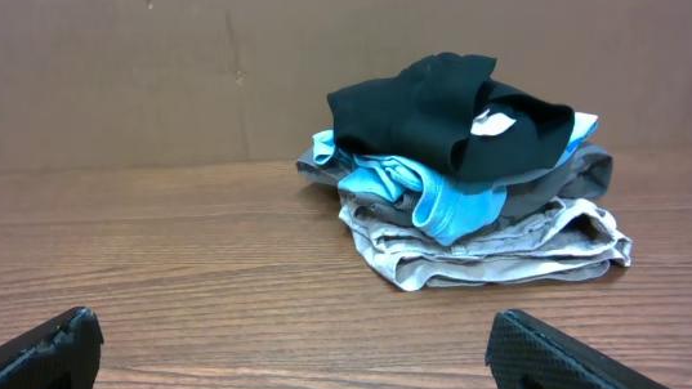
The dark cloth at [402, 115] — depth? About 0.381 m
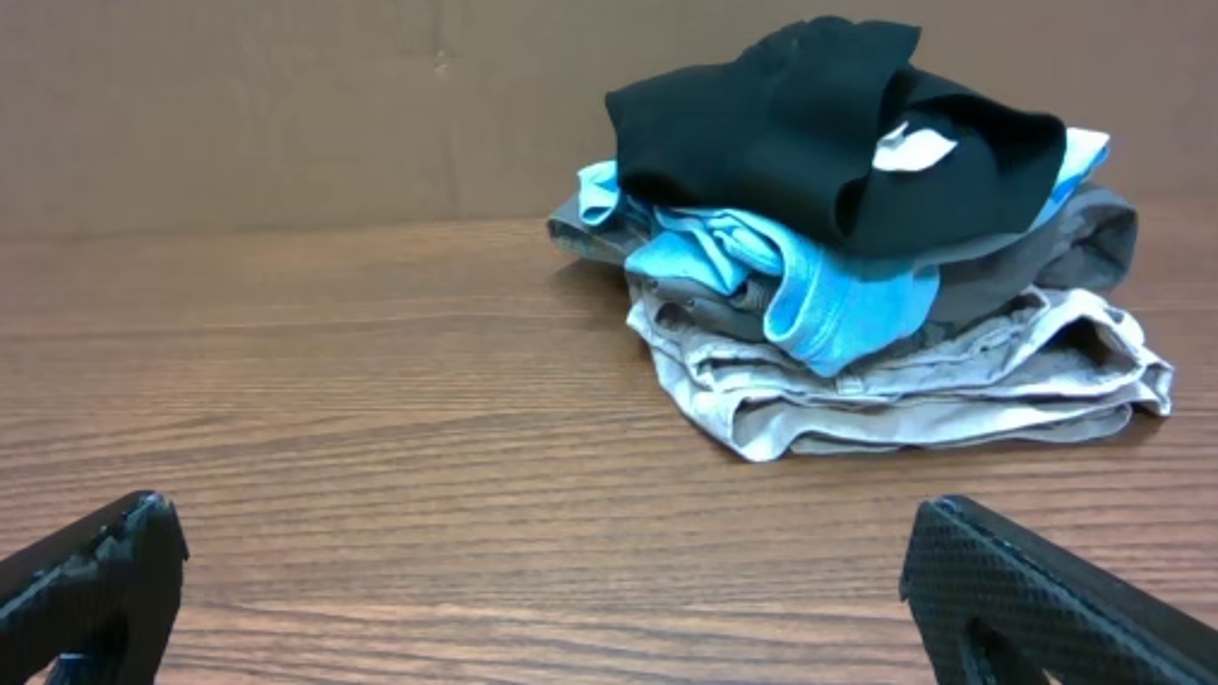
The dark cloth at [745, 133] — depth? About 0.381 m
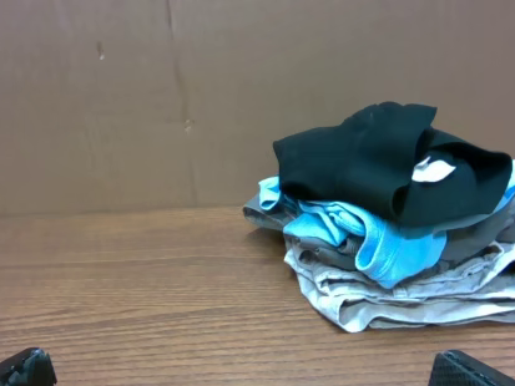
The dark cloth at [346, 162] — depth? About 0.381 m
